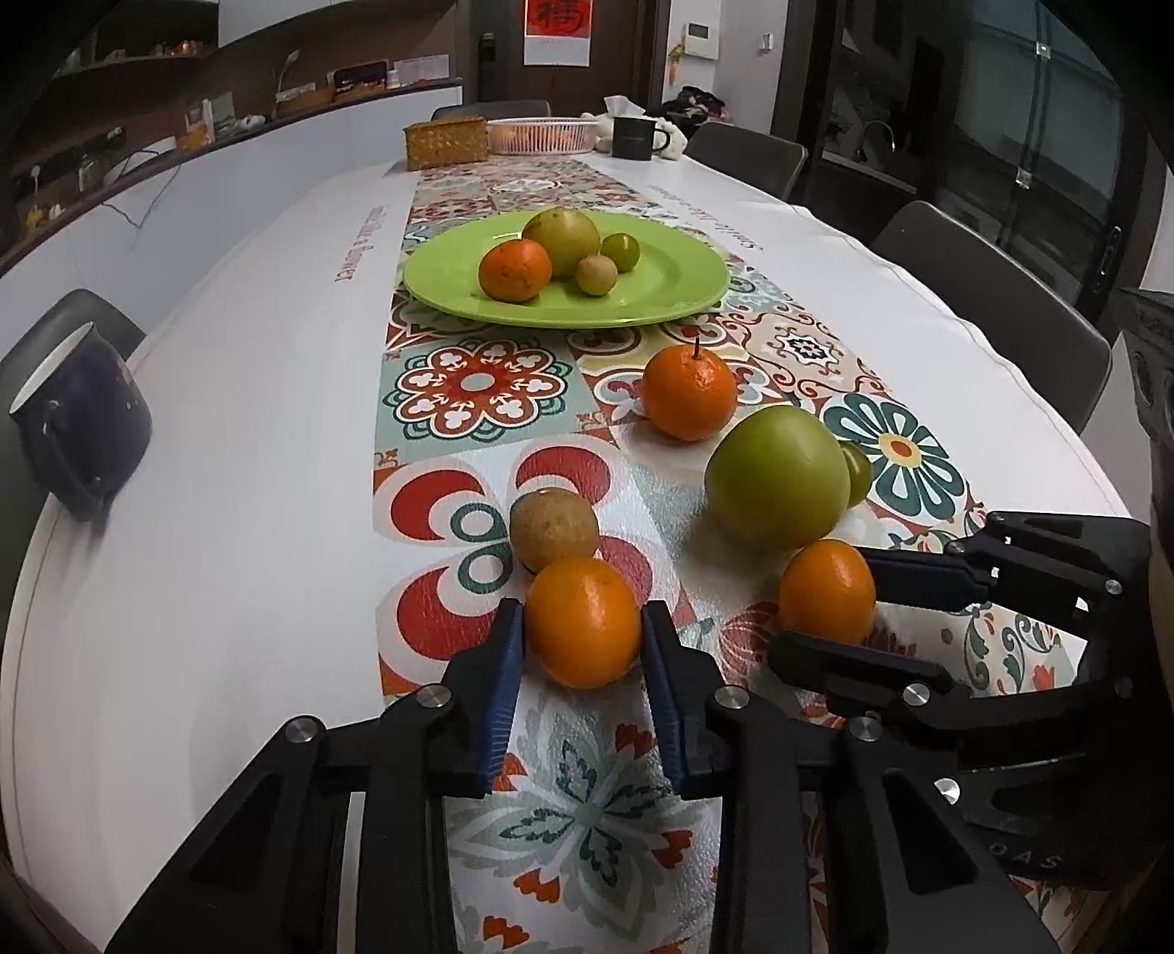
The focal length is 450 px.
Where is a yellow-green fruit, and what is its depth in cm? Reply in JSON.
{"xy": [552, 521], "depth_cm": 12.8}
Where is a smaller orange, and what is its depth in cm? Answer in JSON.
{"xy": [825, 588], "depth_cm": 11.4}
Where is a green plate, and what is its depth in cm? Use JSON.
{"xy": [679, 276], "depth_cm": 27.3}
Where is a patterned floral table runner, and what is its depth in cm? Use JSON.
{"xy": [580, 853], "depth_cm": 9.1}
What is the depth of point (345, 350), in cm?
22.7
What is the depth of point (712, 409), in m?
0.166
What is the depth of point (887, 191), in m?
1.539
